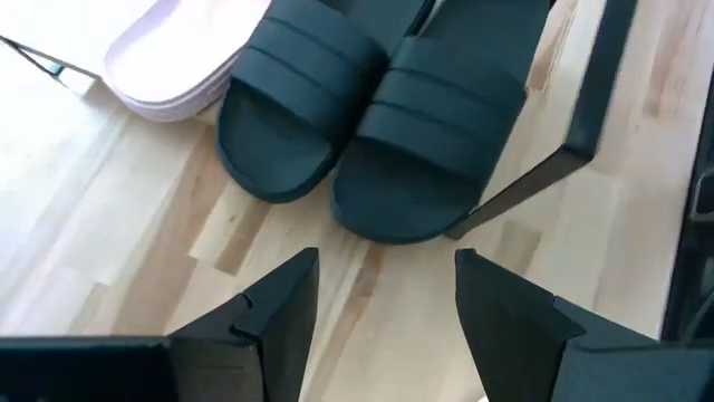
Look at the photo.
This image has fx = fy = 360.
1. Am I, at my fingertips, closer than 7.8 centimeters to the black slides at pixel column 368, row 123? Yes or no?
No
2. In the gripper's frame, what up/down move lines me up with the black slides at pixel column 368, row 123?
2.6 centimeters up
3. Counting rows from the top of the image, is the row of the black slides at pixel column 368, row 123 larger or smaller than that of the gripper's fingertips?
Smaller
